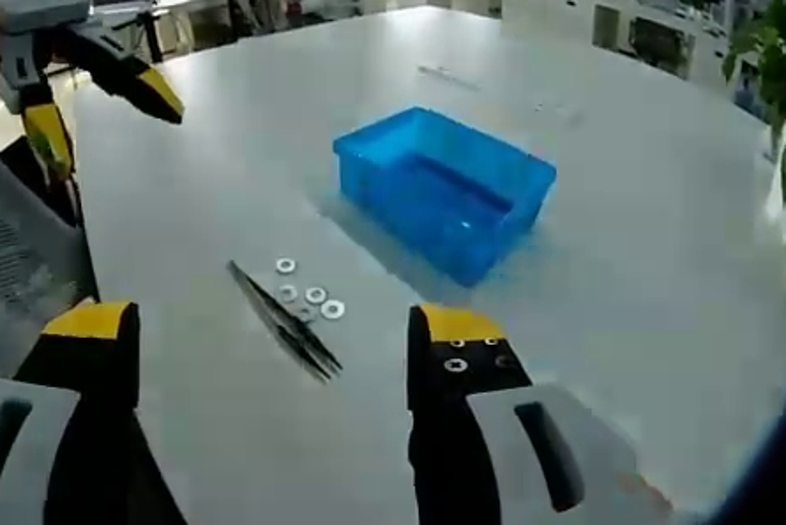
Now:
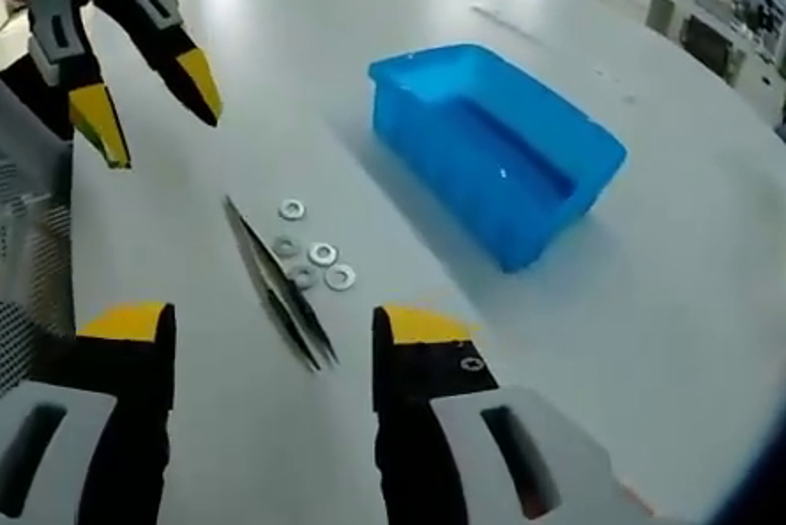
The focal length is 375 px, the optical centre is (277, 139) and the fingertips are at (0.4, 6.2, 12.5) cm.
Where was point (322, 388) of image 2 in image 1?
[335, 401]
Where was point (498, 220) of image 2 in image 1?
[452, 247]
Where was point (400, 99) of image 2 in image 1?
[360, 166]
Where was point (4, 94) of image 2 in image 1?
[21, 189]
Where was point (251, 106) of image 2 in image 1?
[232, 185]
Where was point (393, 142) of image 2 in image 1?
[358, 201]
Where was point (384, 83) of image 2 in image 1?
[346, 155]
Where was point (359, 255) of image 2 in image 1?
[344, 292]
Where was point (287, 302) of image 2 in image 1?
[295, 333]
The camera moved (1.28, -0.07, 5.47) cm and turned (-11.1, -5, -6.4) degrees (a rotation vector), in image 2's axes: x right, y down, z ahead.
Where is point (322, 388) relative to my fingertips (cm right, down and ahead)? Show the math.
Match in image 1: (335, 401)
Lens distortion: too large to triangulate
Estimated depth ≈ 13.9 cm
Right of the camera ≈ 2.0 cm
Down from the camera ≈ 11.0 cm
From the fingertips = (right, down, depth) - fingertips = (2.0, 11.0, 13.9) - (0.4, 6.2, 12.5) = (1.6, 4.8, 1.4) cm
If I closed now, would that point be between the fingertips? no
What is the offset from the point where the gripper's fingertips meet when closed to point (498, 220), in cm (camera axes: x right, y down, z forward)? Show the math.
Match in image 1: (452, 247)
Lens distortion: too large to triangulate
Estimated depth ≈ 17.3 cm
Right of the camera ≈ 12.0 cm
Down from the camera ≈ 4.3 cm
From the fingertips = (right, down, depth) - fingertips = (12.0, 4.3, 17.3) - (0.4, 6.2, 12.5) = (11.6, -1.9, 4.8) cm
If I closed now, would that point be between the fingertips? no
